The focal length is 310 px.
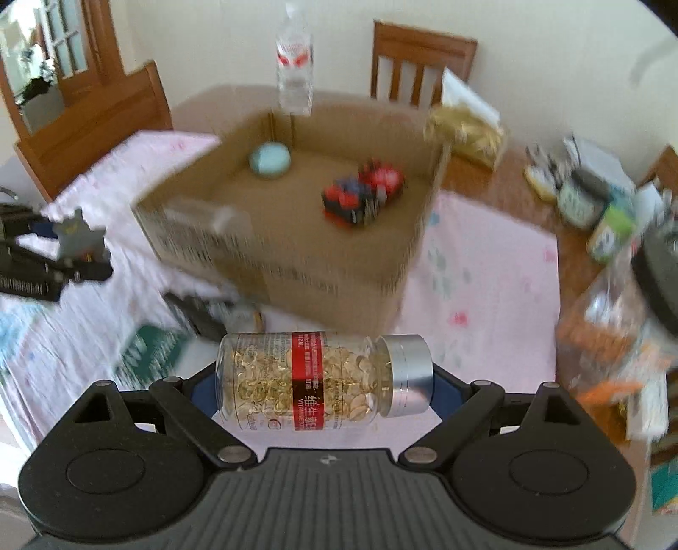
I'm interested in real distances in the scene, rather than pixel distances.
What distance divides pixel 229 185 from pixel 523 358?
379 mm

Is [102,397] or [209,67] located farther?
[209,67]

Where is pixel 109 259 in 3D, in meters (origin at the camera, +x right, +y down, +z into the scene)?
(-0.172, -0.024, 0.204)

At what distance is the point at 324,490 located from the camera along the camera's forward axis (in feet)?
0.15

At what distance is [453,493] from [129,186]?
0.52 m

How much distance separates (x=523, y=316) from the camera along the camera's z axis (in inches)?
10.67

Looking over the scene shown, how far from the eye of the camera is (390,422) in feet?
0.72

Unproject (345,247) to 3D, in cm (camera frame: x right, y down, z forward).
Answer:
(1.7, -4.1, 29.8)

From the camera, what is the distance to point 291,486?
47mm

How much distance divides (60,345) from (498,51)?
1.41 metres

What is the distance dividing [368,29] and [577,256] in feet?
3.77

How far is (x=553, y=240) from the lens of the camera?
337 mm

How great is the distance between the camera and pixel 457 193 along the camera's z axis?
38.5 cm

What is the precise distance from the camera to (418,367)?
11.3 centimetres

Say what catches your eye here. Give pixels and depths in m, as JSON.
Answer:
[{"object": "grey toy", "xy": [78, 230], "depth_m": 0.192}, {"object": "green-and-white pack", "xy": [156, 351], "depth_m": 0.206}]

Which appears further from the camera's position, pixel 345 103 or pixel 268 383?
pixel 345 103

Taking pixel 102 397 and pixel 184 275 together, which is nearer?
pixel 102 397

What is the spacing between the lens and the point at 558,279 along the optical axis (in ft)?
0.98
